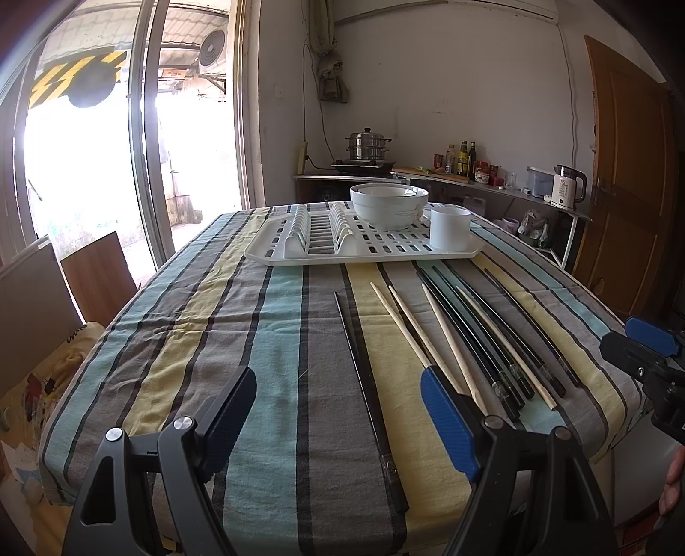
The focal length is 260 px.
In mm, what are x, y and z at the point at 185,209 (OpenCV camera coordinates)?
(-1879, -1098, 2693)

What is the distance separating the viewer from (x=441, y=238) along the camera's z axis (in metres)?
0.394

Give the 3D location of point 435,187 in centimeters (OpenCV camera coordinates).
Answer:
(64.5, -75.1, 156.3)

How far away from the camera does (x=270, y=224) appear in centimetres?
54.4

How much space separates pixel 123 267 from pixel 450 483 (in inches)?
48.02

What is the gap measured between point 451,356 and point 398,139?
1.881 metres

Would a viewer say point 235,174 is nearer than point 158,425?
No

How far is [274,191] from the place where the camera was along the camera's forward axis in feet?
4.975

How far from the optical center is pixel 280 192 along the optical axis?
156.0 centimetres

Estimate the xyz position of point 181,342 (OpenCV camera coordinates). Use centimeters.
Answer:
(-16.2, 4.5, 23.3)

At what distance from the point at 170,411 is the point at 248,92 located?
166.3cm

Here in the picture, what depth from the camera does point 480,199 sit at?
57.46 inches

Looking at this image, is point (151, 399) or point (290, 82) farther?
point (290, 82)

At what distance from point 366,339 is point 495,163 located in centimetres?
180.5

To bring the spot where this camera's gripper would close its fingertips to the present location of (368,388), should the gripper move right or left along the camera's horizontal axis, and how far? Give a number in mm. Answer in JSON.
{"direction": "right", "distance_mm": 23}

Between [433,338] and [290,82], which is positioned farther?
[290,82]

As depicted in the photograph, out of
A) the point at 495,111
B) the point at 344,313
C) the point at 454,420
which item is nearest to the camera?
the point at 454,420

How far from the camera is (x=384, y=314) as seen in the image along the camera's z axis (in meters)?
0.273

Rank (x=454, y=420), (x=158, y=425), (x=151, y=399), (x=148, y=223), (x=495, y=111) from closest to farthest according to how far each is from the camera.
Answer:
1. (x=454, y=420)
2. (x=158, y=425)
3. (x=151, y=399)
4. (x=148, y=223)
5. (x=495, y=111)

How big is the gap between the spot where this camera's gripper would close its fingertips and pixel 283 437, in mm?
72

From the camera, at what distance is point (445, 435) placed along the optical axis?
0.270 ft

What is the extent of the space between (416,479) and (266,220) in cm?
56.1

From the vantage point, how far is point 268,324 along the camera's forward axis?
0.862 feet

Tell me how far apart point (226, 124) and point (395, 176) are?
1.101 meters

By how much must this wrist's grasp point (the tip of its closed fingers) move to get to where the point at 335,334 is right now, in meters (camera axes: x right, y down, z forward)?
(-0.003, -0.001, 0.118)

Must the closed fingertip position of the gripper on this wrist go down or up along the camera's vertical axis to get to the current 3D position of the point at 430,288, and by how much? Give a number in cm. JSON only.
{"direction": "up", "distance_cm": 4.8}

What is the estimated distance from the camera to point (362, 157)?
1.503 m
